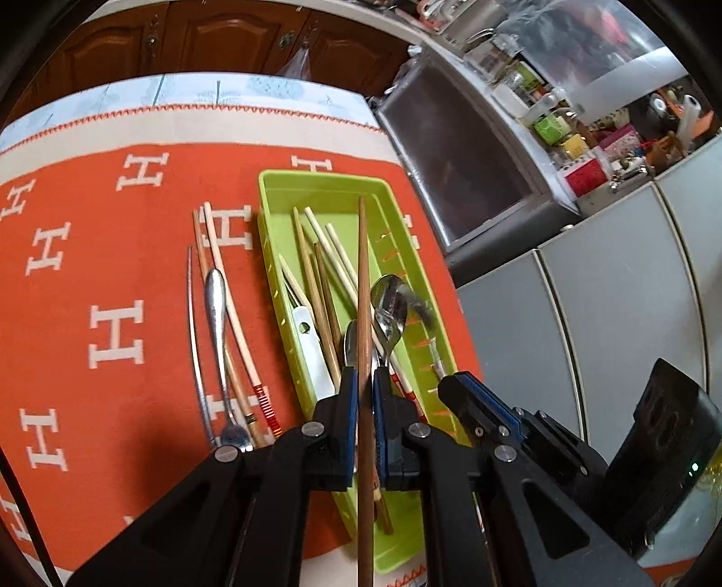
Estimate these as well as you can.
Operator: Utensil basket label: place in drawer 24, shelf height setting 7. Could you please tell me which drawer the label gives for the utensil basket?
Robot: The label says the utensil basket goes in drawer 24.
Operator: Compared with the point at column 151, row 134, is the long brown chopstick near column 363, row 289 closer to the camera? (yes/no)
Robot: yes
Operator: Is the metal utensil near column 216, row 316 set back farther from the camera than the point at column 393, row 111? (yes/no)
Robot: no
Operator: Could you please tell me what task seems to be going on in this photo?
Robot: A gripper seems to be sorting chopsticks and other utensils at a green basket.
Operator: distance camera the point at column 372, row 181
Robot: 233 mm
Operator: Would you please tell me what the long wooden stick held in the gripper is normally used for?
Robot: It looks like a chopstick, which is normally used in a pair for picking up food.
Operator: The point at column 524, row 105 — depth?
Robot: 480 mm
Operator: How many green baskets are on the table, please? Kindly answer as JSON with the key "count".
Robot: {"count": 1}
